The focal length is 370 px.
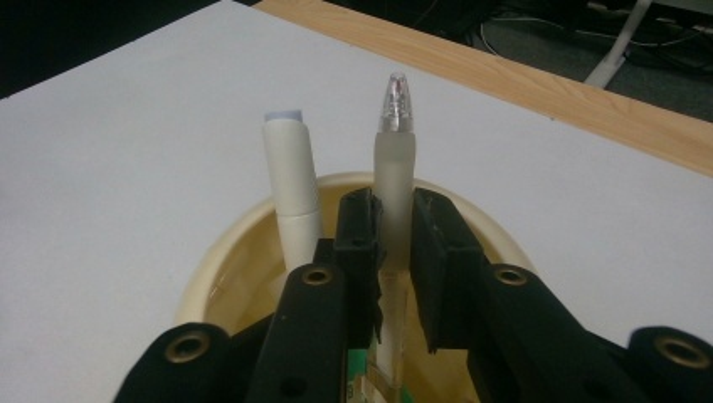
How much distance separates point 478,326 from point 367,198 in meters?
0.037

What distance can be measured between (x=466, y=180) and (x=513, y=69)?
187 millimetres

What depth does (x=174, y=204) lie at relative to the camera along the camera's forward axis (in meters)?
0.241

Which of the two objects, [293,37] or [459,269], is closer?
[459,269]

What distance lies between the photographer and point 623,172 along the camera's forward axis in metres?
0.243

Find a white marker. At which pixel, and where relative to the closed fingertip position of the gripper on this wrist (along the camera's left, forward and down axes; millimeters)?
(290,180), offset (24, -31, -13)

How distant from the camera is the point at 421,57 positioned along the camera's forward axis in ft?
1.251

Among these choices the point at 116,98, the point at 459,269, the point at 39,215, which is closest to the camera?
the point at 459,269

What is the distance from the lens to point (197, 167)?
262mm

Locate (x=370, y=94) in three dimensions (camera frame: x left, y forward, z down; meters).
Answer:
(-0.013, 0.308, -0.091)

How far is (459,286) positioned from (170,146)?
0.267m

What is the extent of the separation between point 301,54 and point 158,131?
0.152 meters

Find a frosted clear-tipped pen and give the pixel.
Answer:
[392,151]

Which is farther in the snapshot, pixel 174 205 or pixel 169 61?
pixel 169 61

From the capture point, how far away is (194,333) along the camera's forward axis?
0.206 feet

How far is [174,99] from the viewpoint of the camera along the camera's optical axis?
0.317m

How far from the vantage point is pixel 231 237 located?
0.104 m

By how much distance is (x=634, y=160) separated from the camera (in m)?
0.250

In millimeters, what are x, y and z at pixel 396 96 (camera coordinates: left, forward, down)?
(-9, 82, -24)
